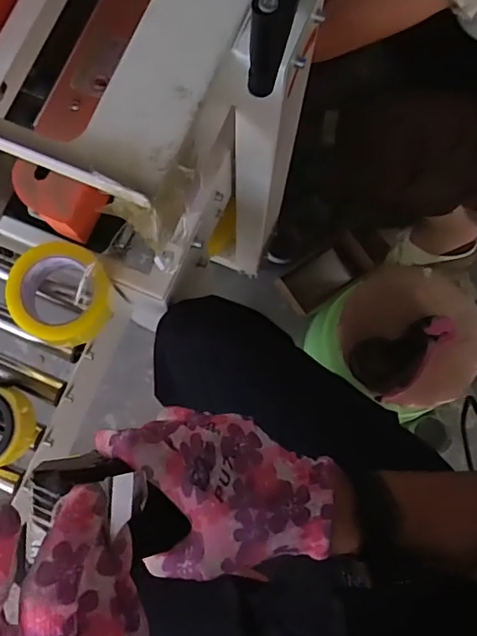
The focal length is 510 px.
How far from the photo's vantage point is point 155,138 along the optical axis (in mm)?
437

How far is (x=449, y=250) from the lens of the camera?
1.30m

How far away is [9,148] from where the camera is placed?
0.43 meters

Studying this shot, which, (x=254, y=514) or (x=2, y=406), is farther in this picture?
(x=2, y=406)

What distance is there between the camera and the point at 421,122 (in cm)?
114.6

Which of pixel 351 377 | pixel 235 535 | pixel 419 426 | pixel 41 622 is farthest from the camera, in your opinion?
pixel 419 426

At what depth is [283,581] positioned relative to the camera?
48.7cm

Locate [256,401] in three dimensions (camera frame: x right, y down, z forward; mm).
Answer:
(20, 98, 602)

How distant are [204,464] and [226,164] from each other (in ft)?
1.50

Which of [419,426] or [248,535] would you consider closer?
[248,535]

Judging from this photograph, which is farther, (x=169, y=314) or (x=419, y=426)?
(x=419, y=426)

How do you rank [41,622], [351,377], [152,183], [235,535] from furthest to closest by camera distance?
1. [351,377]
2. [152,183]
3. [235,535]
4. [41,622]

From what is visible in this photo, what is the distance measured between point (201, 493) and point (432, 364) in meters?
0.74

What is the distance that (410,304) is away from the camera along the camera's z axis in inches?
40.92

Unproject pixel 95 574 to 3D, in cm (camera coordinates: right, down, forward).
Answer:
(-6.4, 11.6, 22.6)

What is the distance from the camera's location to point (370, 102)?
1188 millimetres

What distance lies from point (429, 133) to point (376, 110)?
0.432 ft

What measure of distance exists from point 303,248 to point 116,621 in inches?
41.16

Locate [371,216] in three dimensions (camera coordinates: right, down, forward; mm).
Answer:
(338, -259, 1327)

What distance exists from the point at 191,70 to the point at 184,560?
1.278 feet

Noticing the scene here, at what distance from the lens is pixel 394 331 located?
1.06 m

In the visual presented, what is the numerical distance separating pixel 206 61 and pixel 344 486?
366 millimetres

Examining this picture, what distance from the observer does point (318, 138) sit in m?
1.08
